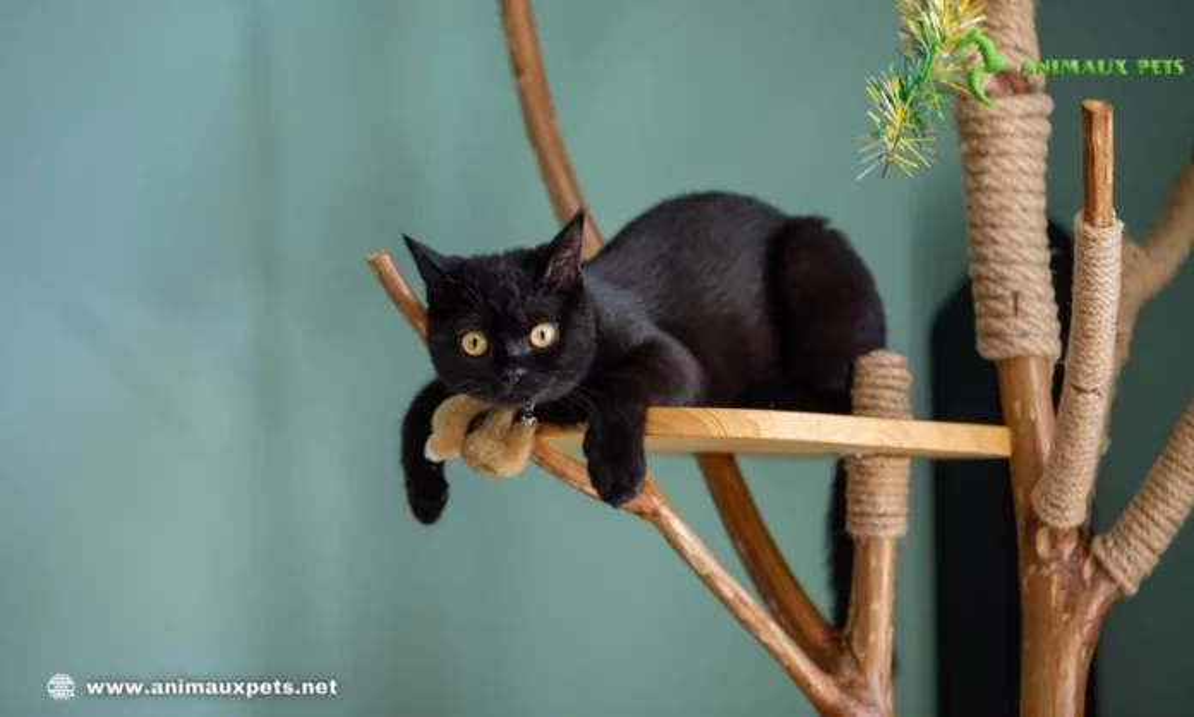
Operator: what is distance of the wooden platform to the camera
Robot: approximately 4.1 ft
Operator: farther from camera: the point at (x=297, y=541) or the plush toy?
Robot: the point at (x=297, y=541)
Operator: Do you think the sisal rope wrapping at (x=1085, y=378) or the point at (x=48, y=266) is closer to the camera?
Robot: the sisal rope wrapping at (x=1085, y=378)
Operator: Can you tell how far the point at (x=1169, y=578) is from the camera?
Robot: approximately 5.4 ft
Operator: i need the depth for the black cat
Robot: approximately 4.5 ft
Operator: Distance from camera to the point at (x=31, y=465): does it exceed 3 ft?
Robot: yes
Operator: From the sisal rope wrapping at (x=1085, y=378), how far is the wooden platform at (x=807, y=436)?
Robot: approximately 0.7 ft
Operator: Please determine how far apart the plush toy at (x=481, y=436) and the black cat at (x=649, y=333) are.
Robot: approximately 0.5 ft
